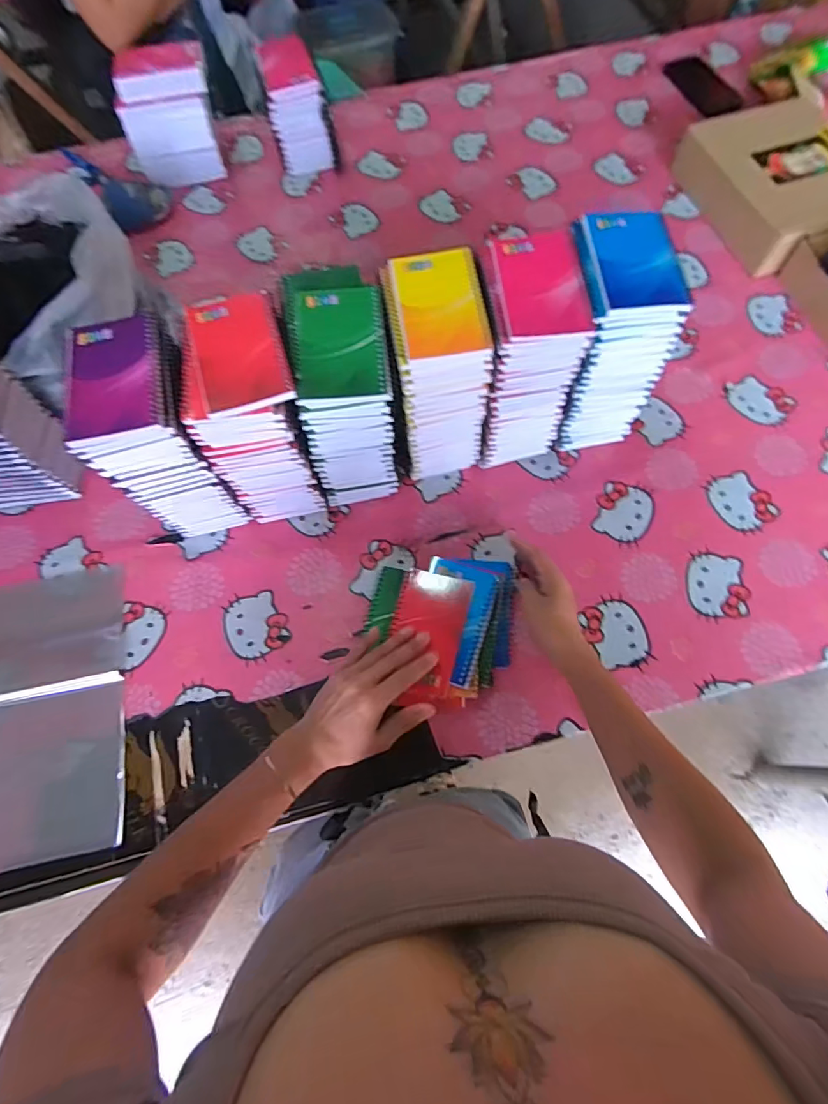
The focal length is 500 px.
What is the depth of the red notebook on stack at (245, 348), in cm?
46.9
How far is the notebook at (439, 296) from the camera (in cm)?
48.4
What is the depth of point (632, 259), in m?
0.486
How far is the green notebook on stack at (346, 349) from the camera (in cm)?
47.5
